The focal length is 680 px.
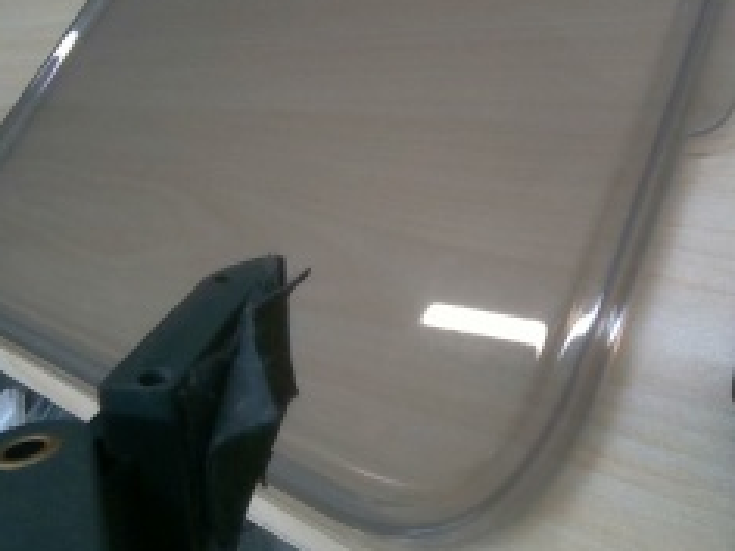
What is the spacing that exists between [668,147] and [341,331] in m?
0.089

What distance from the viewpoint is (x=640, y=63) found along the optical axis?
0.505ft

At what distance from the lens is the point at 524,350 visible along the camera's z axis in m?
0.141

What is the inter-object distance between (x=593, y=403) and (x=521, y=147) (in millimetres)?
67

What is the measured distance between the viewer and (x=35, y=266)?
0.883 feet

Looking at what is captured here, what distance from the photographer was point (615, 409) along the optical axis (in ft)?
0.410

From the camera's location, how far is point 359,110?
204 millimetres

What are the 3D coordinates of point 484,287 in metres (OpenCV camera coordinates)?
(0.027, 0.003, 0.153)

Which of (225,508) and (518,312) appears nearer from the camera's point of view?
(225,508)

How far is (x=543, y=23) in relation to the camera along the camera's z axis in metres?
0.177

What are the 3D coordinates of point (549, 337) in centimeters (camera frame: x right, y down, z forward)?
(3.8, 1.3, 13.9)

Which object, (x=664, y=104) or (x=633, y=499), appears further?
(x=664, y=104)

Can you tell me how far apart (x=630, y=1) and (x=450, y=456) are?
0.120m

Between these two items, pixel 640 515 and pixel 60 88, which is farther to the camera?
pixel 60 88

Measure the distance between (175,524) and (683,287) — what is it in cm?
10.1

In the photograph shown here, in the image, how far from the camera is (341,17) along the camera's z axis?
0.232 meters

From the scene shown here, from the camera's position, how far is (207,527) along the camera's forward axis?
75 mm

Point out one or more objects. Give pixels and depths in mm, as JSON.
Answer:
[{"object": "lid", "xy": [365, 113], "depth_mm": 202}]
